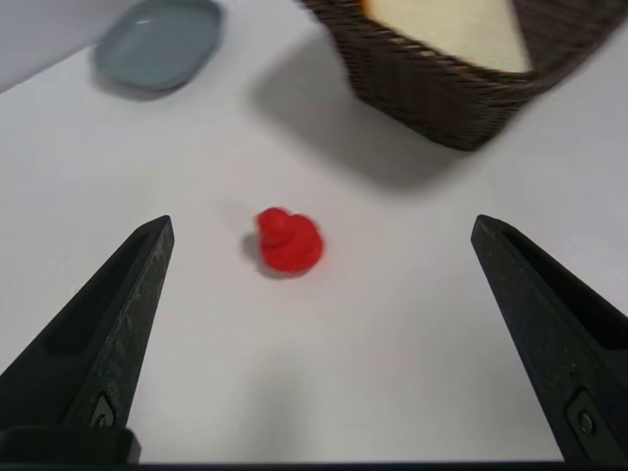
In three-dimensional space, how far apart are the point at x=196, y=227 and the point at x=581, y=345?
30.4 cm.
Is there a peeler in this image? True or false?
False.
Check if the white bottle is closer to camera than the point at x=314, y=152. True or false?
The camera can't see the white bottle from here.
